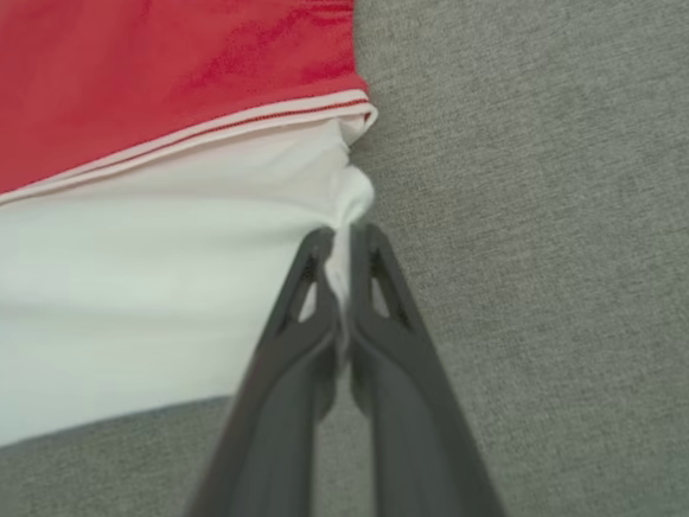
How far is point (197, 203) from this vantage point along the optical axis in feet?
0.500

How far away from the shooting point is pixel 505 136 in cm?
19.2

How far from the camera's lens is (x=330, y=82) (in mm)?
193

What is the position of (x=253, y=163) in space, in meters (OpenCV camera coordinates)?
(-0.027, -0.028, 0.169)

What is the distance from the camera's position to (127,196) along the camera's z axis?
15.7cm

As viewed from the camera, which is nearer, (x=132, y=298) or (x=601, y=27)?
(x=132, y=298)

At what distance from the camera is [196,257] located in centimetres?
14.4

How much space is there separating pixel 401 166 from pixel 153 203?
83mm

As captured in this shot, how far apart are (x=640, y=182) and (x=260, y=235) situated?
4.79 inches

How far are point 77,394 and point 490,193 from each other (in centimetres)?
13.2

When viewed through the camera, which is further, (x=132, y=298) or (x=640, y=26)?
(x=640, y=26)

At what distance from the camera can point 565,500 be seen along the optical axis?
17.8cm

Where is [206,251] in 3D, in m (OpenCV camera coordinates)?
(-0.034, -0.002, 0.144)

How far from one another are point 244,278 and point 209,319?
0.042ft

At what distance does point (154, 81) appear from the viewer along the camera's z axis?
0.647 ft

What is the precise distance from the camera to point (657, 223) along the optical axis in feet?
0.599

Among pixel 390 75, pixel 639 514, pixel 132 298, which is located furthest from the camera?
pixel 390 75
